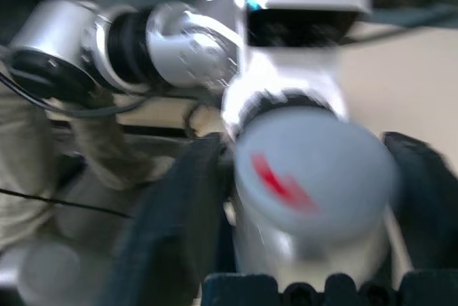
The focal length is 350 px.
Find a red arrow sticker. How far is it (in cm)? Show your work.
Location: (285, 189)
Opposite edges: (251, 158), (311, 211)
Size in the image = √((311 - 251)² + (211 - 158)²) = 80 px
Real size ≈ 2.5 cm
Distance from the camera = focal length · real size / size in the image = 350 · 2.5 / 80 = 10.9 cm
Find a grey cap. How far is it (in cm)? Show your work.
Location: (315, 175)
Opposite edges: (237, 143), (385, 204)
Size in the image = √((385 - 237)² + (204 - 143)²) = 160 px
Real size ≈ 4.9 cm
Distance from the camera = focal length · real size / size in the image = 350 · 4.9 / 160 = 10.7 cm
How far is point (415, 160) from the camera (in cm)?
10.3
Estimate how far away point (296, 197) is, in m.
0.100
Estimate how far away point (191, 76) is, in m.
0.228
